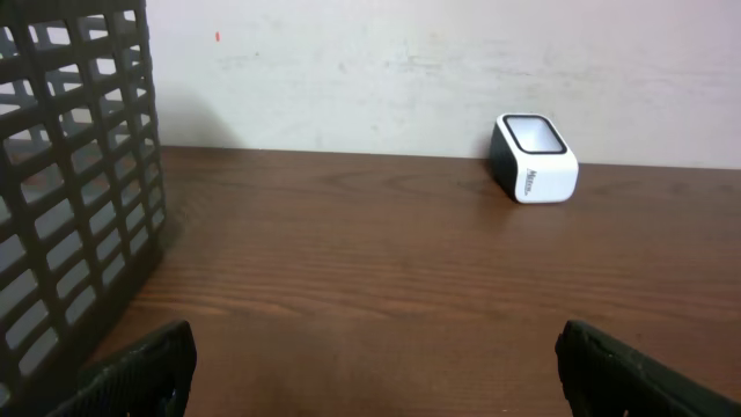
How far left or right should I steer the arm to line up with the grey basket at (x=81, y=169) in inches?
left by 7.3 in
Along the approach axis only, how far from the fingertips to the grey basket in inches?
6.1 in
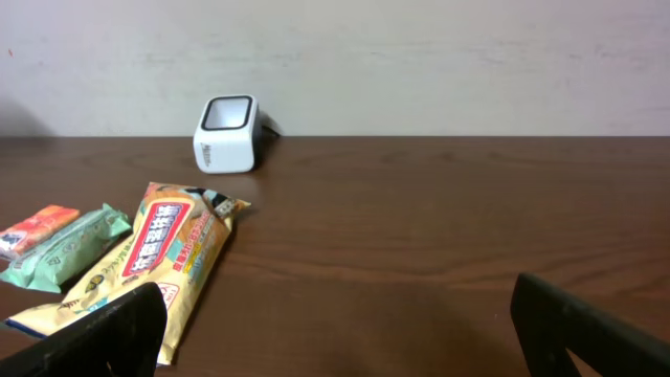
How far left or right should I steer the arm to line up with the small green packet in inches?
left by 10.3 in
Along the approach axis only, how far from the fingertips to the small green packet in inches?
7.4 in
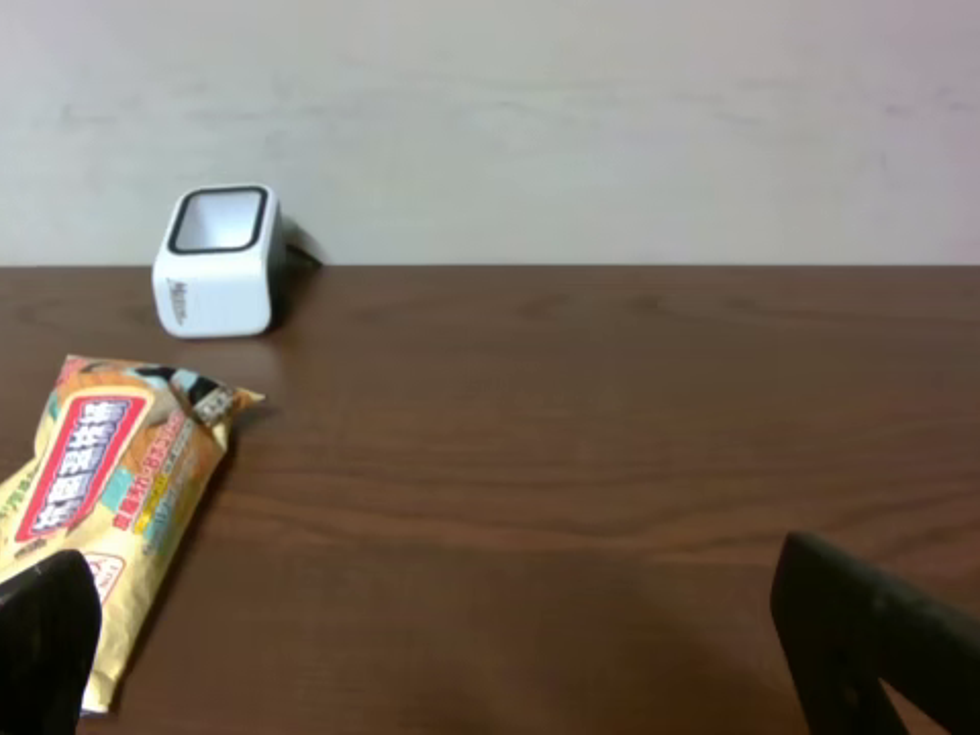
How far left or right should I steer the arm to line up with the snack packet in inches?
left by 5.7 in
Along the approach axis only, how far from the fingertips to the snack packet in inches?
8.3 in
